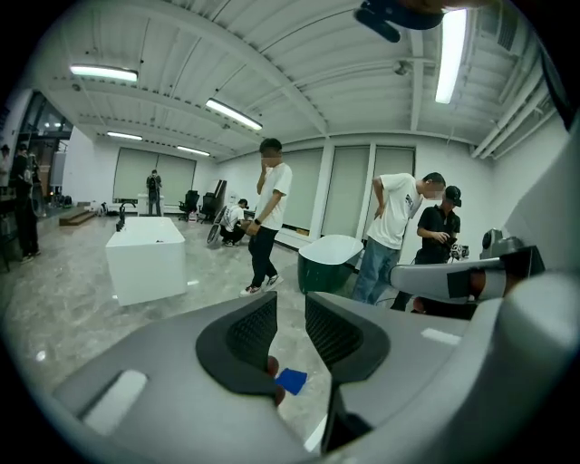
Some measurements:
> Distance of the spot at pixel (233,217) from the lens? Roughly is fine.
9 feet
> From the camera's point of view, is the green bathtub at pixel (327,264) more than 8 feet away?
no
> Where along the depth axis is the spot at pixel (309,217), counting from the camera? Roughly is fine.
10 feet
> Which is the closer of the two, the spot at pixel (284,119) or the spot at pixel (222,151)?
the spot at pixel (284,119)
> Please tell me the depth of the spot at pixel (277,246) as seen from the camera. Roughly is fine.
11 feet
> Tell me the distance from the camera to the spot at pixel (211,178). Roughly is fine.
17 feet
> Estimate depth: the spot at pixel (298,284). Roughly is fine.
5 feet
